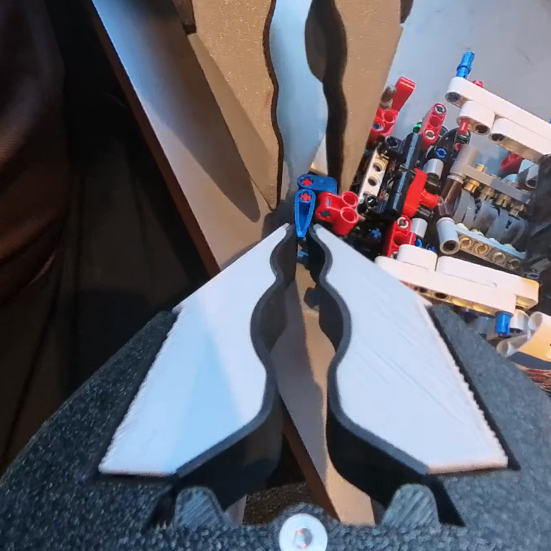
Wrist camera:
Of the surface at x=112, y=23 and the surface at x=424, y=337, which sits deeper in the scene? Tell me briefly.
The more distant is the surface at x=112, y=23.
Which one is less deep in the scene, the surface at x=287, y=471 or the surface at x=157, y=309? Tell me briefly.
The surface at x=287, y=471, I think.
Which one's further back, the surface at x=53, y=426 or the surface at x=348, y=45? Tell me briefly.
I'd go with the surface at x=348, y=45.
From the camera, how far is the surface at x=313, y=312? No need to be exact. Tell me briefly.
18 cm, roughly.
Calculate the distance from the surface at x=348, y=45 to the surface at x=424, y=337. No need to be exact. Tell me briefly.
It comes to 10 cm.
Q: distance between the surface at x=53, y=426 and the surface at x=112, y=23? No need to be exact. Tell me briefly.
About 20 cm, straight-line.
